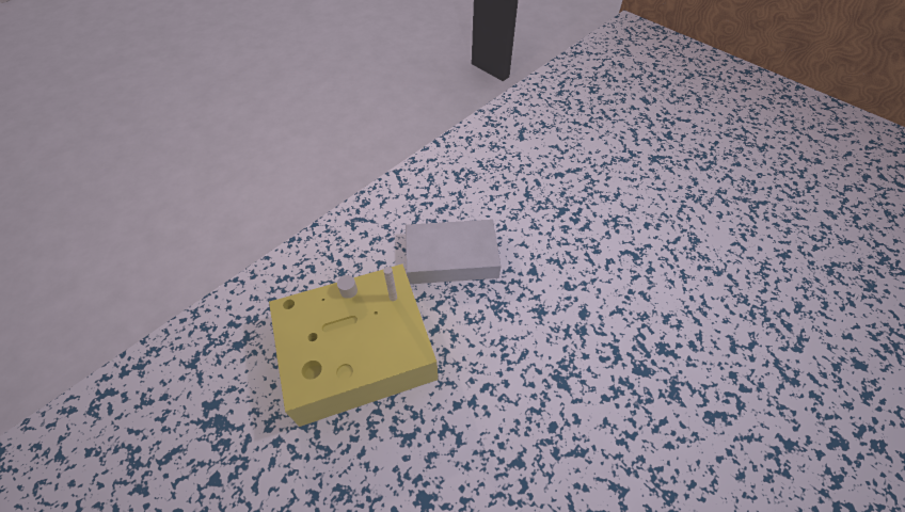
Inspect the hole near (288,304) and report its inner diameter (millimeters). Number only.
16
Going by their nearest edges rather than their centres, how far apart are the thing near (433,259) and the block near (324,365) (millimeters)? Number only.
5
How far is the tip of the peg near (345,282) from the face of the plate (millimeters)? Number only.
22
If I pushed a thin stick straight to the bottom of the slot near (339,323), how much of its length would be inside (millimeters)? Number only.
5
